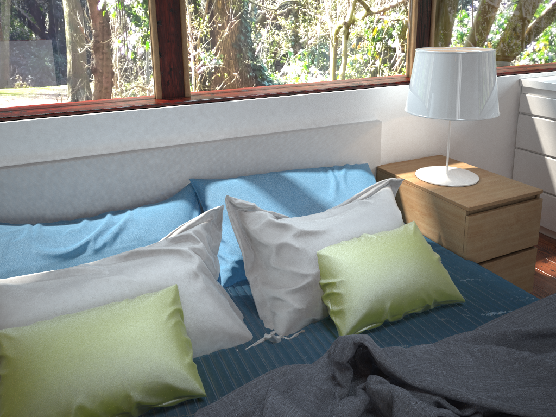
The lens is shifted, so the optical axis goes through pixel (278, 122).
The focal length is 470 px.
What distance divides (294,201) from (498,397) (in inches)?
40.9

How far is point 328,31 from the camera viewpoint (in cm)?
231

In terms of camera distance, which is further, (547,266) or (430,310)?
(547,266)

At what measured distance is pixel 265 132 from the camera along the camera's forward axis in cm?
212

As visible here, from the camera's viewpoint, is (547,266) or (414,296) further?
(547,266)

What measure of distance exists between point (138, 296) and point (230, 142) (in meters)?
0.80

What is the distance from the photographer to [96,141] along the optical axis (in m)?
1.82

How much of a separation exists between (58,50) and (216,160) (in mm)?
756

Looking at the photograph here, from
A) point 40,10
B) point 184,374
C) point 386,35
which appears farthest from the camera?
point 386,35

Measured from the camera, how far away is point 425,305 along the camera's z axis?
4.95ft

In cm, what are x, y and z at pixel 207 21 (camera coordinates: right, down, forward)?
(-30, -44, 205)

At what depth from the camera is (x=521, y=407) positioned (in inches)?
39.0

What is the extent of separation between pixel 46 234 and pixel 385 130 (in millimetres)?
1585

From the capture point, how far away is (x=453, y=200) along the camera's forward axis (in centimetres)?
192

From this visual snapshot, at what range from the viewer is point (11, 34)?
5.75 feet

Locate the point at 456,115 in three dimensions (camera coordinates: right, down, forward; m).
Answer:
(0.74, -0.03, 1.95)

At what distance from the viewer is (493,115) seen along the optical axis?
6.50 ft

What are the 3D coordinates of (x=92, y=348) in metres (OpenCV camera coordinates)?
(-0.45, 0.55, 1.15)

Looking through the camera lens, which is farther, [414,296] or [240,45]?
[240,45]

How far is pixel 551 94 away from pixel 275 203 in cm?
173

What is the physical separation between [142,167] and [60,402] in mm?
926

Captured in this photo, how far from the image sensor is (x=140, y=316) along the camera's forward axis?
124 centimetres

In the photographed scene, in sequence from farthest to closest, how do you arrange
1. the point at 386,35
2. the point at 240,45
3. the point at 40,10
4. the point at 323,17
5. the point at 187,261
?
the point at 386,35
the point at 323,17
the point at 240,45
the point at 40,10
the point at 187,261
